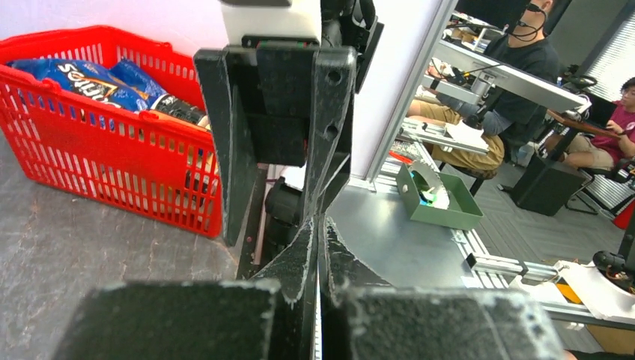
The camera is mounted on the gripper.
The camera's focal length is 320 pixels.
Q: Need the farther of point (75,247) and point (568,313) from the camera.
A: point (568,313)
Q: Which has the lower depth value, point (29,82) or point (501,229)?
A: point (29,82)
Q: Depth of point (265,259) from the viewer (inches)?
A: ~24.4 inches
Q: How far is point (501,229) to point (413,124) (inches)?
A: ~62.6 inches
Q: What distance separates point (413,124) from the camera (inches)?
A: ~56.4 inches
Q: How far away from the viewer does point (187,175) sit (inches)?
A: ~21.3 inches
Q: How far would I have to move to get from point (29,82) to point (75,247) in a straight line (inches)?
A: ~10.2 inches
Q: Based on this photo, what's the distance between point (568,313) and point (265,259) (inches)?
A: ~26.7 inches
